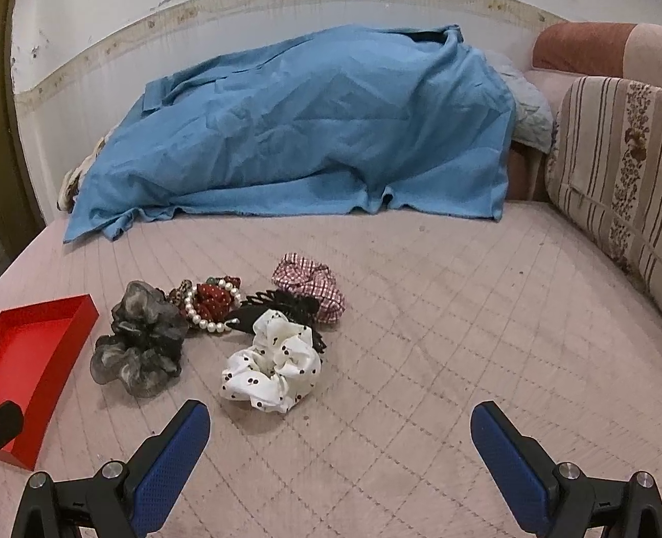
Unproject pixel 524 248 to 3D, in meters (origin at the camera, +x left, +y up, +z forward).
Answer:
(-0.299, 0.040, 0.422)

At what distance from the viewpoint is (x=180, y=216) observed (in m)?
0.590

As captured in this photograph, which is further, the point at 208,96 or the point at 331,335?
the point at 208,96

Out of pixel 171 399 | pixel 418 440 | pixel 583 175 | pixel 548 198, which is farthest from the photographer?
pixel 548 198

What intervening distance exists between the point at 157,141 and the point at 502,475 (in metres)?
0.782

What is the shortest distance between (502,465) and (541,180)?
0.741 meters

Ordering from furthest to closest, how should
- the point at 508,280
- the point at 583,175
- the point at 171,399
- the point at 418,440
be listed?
the point at 583,175 > the point at 508,280 > the point at 171,399 > the point at 418,440

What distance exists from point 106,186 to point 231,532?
73.1 cm

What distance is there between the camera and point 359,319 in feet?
1.035

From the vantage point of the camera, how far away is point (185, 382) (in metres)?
0.252

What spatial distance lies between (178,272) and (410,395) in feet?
1.127

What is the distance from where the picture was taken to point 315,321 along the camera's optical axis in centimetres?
31.5

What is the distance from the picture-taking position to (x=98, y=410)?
216 millimetres

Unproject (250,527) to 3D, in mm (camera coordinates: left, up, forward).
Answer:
(54, -162, 145)

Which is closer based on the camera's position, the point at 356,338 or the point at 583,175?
the point at 356,338

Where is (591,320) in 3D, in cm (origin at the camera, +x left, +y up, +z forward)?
(-31.9, -5.1, 28.3)

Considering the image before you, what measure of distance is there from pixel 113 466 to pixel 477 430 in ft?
0.391

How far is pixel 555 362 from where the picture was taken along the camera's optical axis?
241mm

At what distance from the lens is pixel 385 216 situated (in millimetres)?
521

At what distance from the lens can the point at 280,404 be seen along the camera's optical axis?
210 mm

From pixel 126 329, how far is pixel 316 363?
0.602 feet

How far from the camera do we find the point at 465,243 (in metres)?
0.437

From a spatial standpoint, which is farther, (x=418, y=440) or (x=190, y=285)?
(x=190, y=285)
